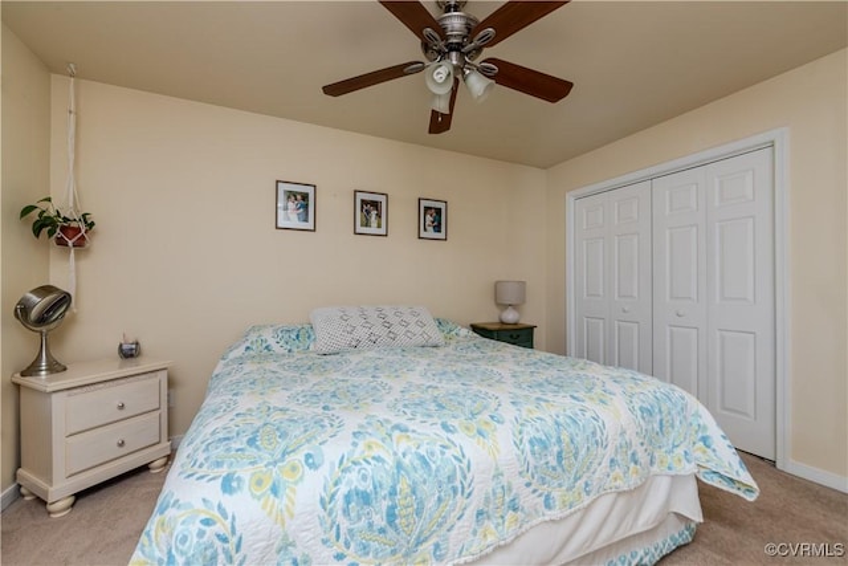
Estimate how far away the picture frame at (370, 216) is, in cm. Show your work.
Endpoints: (370, 191), (370, 235)
Actual span: about 36.8 cm
Span in pixels = 235 - 191 = 44 px
Focal length: about 370 px
Distance = focal length * actual span / span in pixels = 370 * 36.8 / 44 = 309.5 cm
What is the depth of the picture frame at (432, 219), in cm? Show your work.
Endpoints: (433, 199), (433, 240)
Actual span: about 36.9 cm
Span in pixels = 240 - 199 = 41 px
Distance = focal length * actual span / span in pixels = 370 * 36.9 / 41 = 333.0 cm
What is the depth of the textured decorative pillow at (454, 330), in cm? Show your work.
Endpoints: (435, 321), (478, 336)
Actual span: about 34.5 cm
Span in pixels = sqrt((478 - 435)^2 + (336 - 321)^2) = 46 px
Distance = focal length * actual span / span in pixels = 370 * 34.5 / 46 = 277.5 cm
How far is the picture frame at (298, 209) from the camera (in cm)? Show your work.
Endpoints: (295, 182), (295, 230)
Actual span: about 36.3 cm
Span in pixels = 230 - 182 = 48 px
Distance = focal length * actual span / span in pixels = 370 * 36.3 / 48 = 279.8 cm
